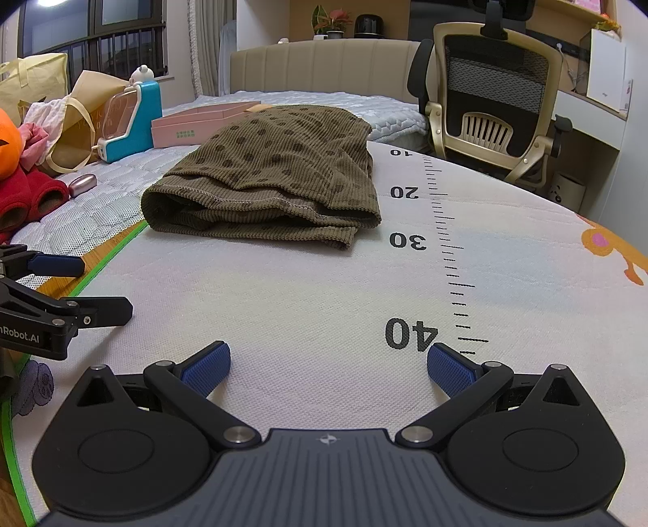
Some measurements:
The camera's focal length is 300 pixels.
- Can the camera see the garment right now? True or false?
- True.
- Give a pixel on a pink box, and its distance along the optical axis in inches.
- (199, 126), 20.2 in
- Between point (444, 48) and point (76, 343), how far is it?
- distance from point (76, 343) to point (444, 48) is roughly 47.6 in
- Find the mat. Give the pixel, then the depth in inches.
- (324, 292), 7.6 in
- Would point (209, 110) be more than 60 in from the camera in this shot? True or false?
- False.
